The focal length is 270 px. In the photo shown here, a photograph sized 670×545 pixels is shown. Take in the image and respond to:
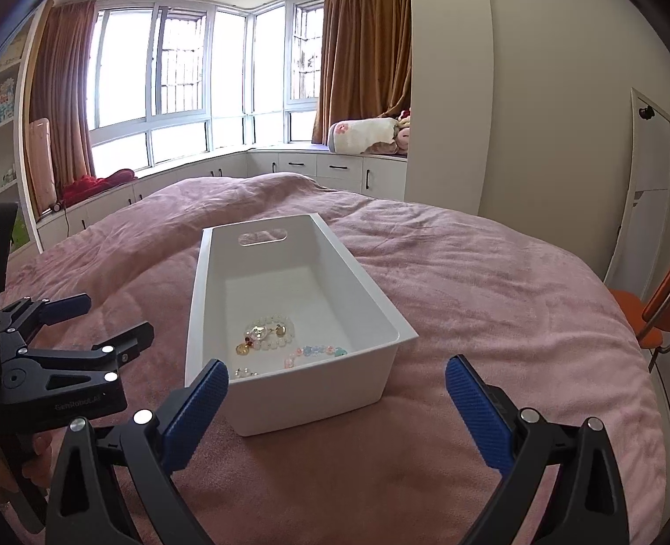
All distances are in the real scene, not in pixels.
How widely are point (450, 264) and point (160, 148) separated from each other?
8.413 ft

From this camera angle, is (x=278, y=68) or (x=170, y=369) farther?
(x=278, y=68)

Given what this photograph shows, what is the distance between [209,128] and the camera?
225.3 cm

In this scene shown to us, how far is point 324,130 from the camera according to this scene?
211.8 cm

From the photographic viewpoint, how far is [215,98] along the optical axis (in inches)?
85.51

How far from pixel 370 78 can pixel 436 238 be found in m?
1.93

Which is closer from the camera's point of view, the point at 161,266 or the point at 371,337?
the point at 371,337

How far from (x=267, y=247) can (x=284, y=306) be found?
11.1cm

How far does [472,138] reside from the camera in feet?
3.27

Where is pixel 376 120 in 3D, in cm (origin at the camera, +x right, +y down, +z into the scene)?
(26.0, -96.1, 150.4)

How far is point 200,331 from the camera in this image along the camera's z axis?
0.670ft

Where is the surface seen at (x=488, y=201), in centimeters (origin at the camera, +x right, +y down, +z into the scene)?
(73.2, -34.6, 111.0)

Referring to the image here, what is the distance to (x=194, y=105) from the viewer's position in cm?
202.2

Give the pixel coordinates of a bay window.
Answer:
[180, 77]

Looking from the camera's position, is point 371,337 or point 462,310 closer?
point 371,337

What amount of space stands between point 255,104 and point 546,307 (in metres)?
3.21

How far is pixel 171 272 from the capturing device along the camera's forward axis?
0.42 m

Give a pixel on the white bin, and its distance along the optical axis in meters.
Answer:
[382,310], 0.237 meters

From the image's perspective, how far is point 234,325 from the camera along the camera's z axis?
350 millimetres
